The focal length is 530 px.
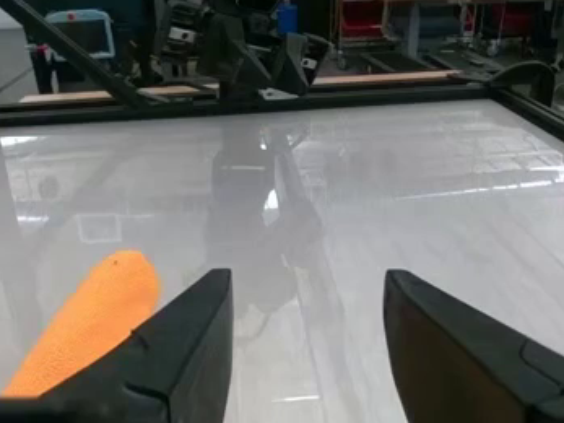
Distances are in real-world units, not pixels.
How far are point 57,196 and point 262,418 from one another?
0.342 metres

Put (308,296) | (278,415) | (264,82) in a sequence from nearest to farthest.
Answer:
(278,415) < (308,296) < (264,82)

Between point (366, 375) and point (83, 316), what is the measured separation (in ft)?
0.512

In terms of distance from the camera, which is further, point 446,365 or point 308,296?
point 308,296

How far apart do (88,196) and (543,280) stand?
15.79 inches

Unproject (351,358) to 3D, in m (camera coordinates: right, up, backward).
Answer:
(0.040, -0.085, -0.309)

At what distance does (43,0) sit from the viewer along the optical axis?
87.52 inches

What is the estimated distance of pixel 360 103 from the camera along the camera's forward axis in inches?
29.68

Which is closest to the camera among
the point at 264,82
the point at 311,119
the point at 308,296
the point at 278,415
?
the point at 278,415

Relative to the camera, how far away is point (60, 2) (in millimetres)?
2241

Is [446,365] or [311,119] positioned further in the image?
[311,119]

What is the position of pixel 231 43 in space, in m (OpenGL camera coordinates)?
(-0.046, 0.154, -0.476)

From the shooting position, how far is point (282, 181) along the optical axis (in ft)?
1.743

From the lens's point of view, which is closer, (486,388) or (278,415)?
(486,388)

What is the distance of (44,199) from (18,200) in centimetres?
2.7

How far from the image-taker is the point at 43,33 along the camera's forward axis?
0.667 m

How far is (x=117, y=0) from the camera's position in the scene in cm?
229.1

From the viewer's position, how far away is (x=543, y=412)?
5.8 cm

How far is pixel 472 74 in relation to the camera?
2.630 feet

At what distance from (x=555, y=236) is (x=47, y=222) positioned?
427 mm

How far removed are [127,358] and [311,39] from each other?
53.5cm

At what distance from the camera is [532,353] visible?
0.072 meters

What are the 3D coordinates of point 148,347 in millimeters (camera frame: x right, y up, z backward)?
(-18, -18, -71)
